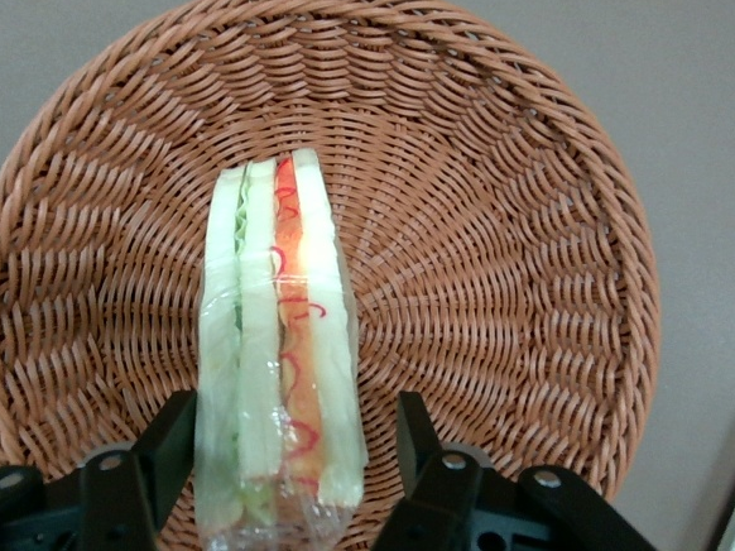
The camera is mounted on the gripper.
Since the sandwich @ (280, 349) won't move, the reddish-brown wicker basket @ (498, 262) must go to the left in the image to meet it.
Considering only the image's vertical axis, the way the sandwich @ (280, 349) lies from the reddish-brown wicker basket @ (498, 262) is down.
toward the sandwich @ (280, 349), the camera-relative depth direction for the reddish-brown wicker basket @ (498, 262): closer
